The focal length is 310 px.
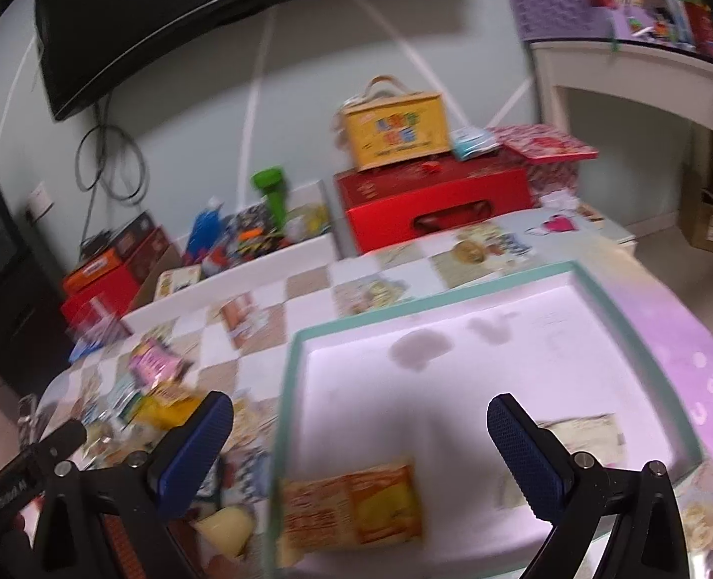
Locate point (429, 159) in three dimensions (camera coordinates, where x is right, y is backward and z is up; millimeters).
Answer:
(151, -585, 272)

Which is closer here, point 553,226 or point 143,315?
point 553,226

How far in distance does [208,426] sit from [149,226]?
2.467 feet

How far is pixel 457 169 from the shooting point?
0.51 m

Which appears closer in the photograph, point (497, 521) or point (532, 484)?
point (532, 484)

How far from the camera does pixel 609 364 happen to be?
0.18m

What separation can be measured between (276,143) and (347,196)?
0.812ft

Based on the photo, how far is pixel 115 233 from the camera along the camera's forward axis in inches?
22.09

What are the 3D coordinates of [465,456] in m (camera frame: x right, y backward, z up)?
(0.075, -0.179, -0.114)

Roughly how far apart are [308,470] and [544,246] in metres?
0.35

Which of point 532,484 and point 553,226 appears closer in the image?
point 532,484

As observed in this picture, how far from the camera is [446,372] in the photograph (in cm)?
24.0

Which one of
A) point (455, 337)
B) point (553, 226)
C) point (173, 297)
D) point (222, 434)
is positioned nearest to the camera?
point (222, 434)

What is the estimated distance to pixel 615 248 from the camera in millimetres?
286

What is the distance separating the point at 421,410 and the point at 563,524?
0.19 meters

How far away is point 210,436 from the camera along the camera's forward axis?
8.1 centimetres

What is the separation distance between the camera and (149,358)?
1.028ft

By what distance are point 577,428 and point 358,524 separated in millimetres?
149

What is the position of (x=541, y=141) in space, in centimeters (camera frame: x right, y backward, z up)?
(37.5, -49.1, 30.8)

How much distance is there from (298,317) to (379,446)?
0.19m

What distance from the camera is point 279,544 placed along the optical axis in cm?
14.3

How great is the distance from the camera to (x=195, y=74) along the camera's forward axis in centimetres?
48.3

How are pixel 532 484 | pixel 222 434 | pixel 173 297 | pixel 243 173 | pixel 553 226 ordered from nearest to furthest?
pixel 532 484
pixel 222 434
pixel 553 226
pixel 173 297
pixel 243 173
